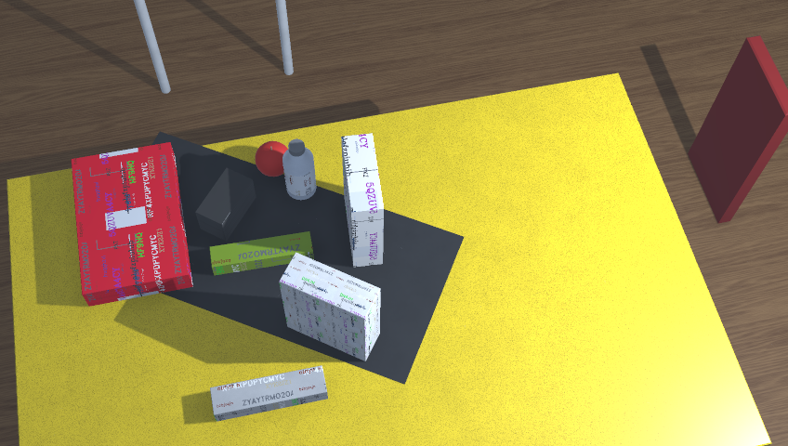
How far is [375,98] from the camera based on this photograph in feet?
10.048

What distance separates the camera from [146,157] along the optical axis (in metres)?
1.912

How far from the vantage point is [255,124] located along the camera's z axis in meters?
3.008

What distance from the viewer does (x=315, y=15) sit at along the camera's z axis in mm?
3218

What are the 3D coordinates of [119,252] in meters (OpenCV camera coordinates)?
(-0.498, 0.053, 1.813)

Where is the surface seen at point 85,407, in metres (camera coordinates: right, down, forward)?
(-0.534, 0.319, 1.727)

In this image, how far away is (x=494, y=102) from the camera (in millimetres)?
2056

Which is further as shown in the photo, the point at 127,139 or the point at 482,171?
the point at 127,139

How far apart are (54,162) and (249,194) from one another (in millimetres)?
1269

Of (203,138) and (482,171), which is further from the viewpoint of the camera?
(203,138)

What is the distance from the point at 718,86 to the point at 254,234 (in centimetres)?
181.6

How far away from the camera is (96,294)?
5.845 ft

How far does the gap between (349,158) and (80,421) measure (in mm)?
647

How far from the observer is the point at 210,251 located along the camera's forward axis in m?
1.836

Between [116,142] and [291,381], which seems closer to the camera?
[291,381]

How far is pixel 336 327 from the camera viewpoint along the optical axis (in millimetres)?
1697

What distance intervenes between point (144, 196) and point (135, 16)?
1511mm
